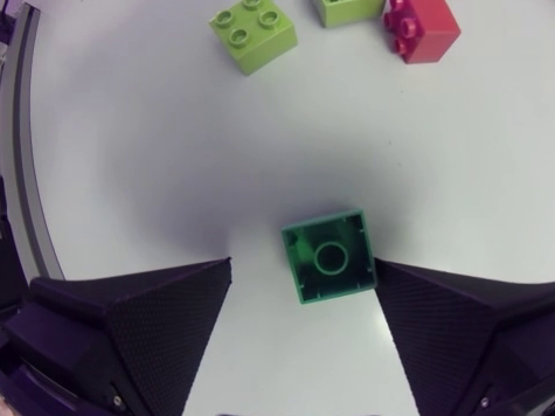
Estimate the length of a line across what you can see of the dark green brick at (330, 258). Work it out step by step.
Real span ≈ 3.2 cm
Endpoints: (321, 219), (339, 296)
Span in the image = sqrt((339 - 321)^2 + (296 - 219)^2) = 79 px
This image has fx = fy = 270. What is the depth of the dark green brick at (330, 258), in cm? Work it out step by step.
Depth = focal length * real span / span in the image = 270 * 3.2 / 79 = 10.9 cm
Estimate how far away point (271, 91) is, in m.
0.122
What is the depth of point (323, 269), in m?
0.102
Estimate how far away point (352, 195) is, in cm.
12.0
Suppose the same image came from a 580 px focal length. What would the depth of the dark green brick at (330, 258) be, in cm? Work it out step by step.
Depth = focal length * real span / span in the image = 580 * 3.2 / 79 = 23.5 cm
